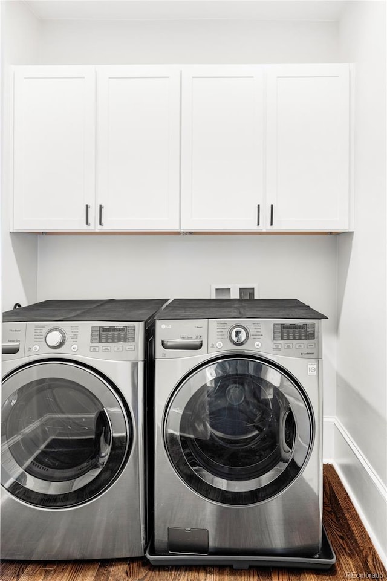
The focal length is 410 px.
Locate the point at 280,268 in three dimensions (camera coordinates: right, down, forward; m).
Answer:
(0.53, -0.13, 2.50)

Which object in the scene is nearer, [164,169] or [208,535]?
[208,535]

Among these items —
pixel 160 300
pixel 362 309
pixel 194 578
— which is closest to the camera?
pixel 194 578

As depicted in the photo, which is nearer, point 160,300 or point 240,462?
point 240,462

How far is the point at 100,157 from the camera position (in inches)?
84.3

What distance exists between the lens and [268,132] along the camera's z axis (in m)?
2.11

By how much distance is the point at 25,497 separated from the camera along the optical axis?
1.66m

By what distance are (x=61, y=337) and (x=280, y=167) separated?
1367 mm

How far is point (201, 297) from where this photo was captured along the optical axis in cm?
251

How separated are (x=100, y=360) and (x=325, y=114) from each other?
65.2 inches

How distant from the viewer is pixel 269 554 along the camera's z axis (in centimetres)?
166

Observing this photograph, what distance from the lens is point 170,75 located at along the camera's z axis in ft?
6.94

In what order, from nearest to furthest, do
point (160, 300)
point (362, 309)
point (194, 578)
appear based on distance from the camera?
point (194, 578) → point (362, 309) → point (160, 300)

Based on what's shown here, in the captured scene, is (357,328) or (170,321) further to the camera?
(357,328)

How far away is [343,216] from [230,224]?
1.92 feet

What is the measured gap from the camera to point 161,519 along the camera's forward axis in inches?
66.0

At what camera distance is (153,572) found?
163 cm

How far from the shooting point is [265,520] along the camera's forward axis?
1.66 meters

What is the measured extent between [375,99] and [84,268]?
5.89ft

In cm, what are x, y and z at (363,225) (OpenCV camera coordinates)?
(83, -32, 200)

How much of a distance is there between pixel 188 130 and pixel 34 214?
0.93m

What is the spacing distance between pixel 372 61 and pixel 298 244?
100 centimetres

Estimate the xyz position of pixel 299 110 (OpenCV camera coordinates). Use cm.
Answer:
(55, -93, 211)
